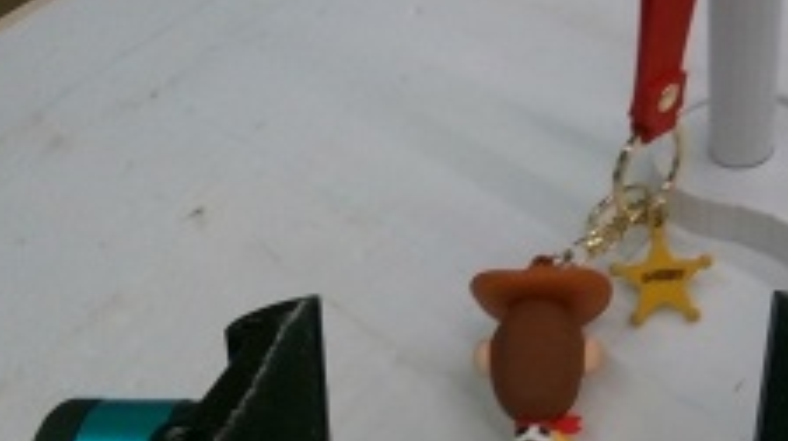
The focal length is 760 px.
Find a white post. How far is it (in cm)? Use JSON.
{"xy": [730, 92], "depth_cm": 22.9}
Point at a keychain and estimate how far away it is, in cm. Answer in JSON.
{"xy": [544, 299], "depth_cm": 21.1}
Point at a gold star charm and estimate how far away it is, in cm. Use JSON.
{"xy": [660, 278], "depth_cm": 23.1}
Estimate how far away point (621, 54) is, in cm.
32.1
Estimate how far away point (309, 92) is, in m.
0.358
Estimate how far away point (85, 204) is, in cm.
34.3
